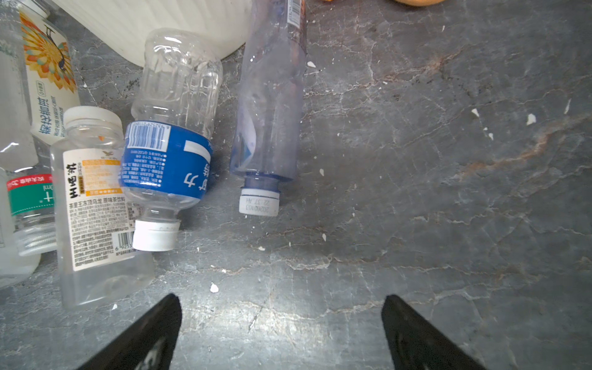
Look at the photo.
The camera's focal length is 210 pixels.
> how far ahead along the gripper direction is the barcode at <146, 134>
Approx. 8.6 cm.
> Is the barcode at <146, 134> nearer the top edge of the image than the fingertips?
Yes.
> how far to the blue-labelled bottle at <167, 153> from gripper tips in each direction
Move the gripper 8.1 cm to the left, 4.0 cm up and 8.2 cm forward.
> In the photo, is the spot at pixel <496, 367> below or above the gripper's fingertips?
The spot at pixel <496, 367> appears below the gripper's fingertips in the photo.
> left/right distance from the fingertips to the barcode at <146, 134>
Estimate: 9.4 cm to the left.
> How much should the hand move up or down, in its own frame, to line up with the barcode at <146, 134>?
Approximately 5.2 cm up.
